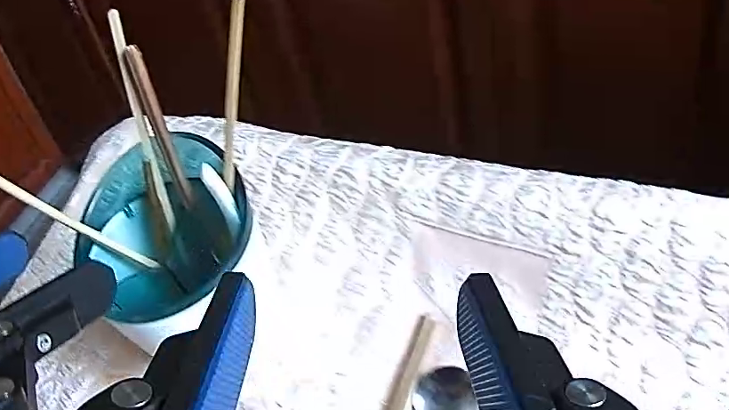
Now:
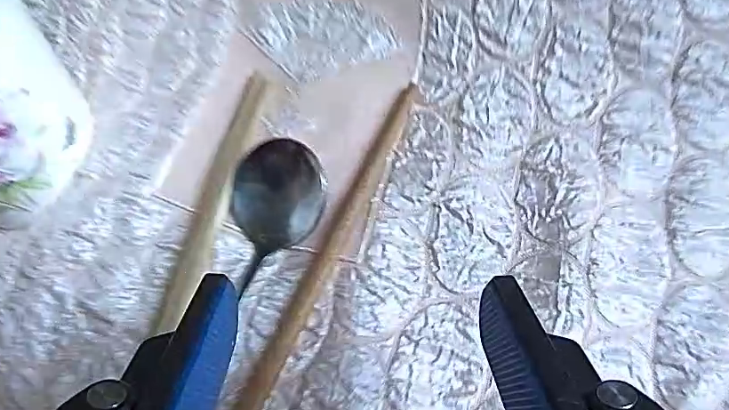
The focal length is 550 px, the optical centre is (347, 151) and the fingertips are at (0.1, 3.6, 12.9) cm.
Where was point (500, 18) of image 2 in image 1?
[590, 298]
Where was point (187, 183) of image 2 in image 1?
[376, 384]
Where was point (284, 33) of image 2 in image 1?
[447, 288]
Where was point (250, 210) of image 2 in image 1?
[428, 408]
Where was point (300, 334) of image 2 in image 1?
out of view
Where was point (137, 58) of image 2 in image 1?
[327, 281]
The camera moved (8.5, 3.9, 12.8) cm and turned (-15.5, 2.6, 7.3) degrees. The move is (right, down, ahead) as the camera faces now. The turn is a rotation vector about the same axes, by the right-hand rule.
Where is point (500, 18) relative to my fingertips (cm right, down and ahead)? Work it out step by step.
Match in image 1: (590, 298)
Lens distortion: too large to triangulate
Depth ≈ 20.8 cm
Right of the camera ≈ 6.1 cm
Down from the camera ≈ -5.3 cm
Offset = (right, down, depth) − fingertips = (6.1, -5.3, 20.8) − (0.1, 3.6, 12.9) = (6.0, -8.9, 7.9) cm
Between the fingers? no
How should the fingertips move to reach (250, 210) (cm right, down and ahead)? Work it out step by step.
Match in image 1: (428, 408)
Lens distortion: too large to triangulate
Depth ≈ 20.3 cm
Right of the camera = (x − centre x) × depth / focal length = (250 − 347) × 20.3 / 550 = -3.6 cm
Down from the camera = (y − centre y) × depth / focal length = (210 − 151) × 20.3 / 550 = 2.2 cm
Offset = (right, down, depth) − fingertips = (-3.6, 2.2, 20.3) − (0.1, 3.6, 12.9) = (-3.7, -1.4, 7.4) cm
Between the fingers? no
